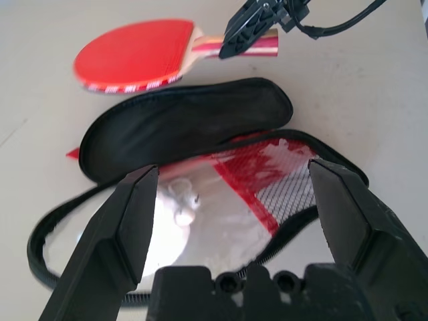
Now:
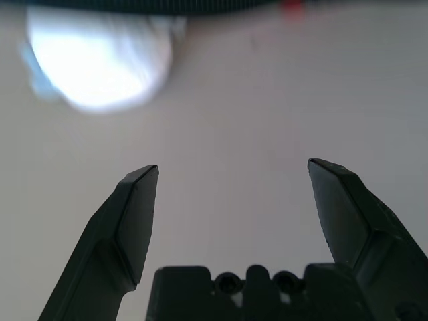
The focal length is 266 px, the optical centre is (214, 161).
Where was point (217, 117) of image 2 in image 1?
hidden
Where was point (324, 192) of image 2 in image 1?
on the gripper
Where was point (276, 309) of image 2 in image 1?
on the gripper
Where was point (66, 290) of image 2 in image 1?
on the gripper
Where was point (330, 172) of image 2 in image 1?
on the gripper
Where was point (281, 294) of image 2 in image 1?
on the gripper
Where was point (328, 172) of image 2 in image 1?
on the gripper
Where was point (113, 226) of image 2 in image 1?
on the gripper
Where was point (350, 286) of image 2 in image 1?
on the gripper
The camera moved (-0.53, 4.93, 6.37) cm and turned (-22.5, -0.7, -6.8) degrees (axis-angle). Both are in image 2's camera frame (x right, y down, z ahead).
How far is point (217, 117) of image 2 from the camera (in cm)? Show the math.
In image 1: hidden, so can't triangulate
Estimated depth ≈ 19.5 cm
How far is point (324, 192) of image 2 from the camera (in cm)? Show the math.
In image 1: it moves with the camera, so can't triangulate
Estimated depth ≈ 10.3 cm
